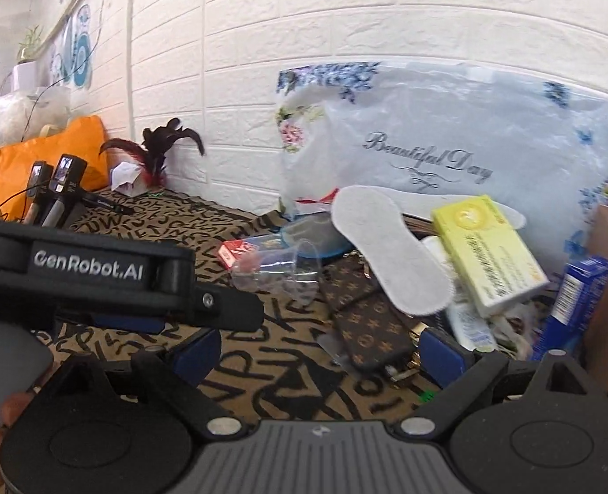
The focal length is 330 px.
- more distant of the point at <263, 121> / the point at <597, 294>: the point at <263, 121>
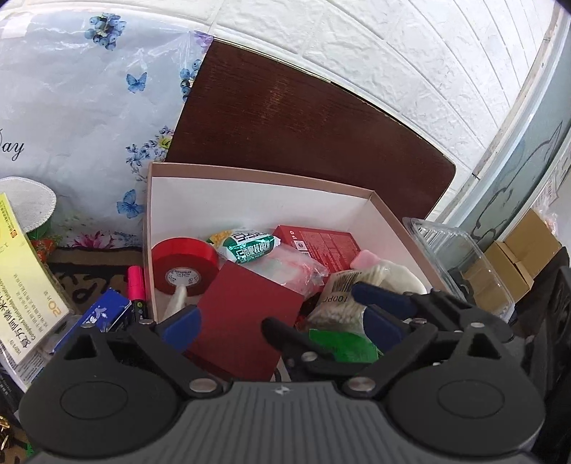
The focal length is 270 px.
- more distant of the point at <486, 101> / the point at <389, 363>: the point at <486, 101>
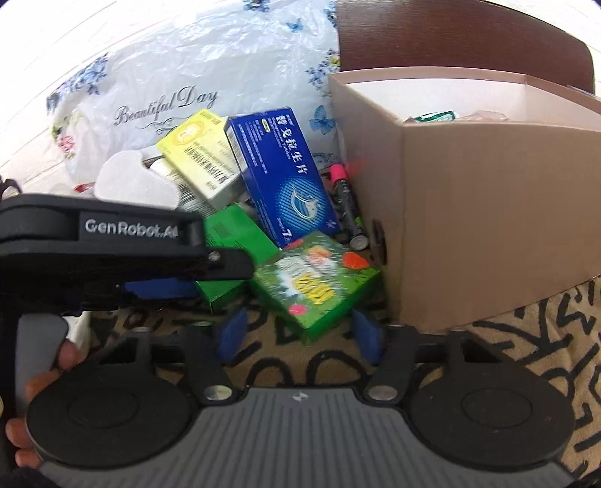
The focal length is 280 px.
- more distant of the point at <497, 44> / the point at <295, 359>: the point at <497, 44>
